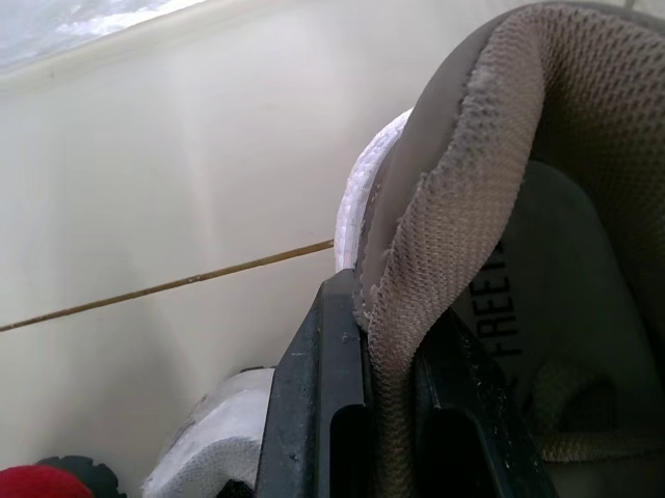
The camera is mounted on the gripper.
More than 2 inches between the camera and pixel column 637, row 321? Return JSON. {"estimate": true}
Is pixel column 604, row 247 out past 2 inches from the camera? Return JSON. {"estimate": true}
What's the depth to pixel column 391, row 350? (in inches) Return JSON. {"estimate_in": 2.4}
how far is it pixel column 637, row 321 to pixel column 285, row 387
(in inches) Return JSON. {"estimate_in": 2.6}
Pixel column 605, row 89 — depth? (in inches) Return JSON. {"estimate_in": 2.3}
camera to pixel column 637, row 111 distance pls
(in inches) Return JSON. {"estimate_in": 2.3}
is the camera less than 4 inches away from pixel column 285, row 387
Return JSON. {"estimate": true}
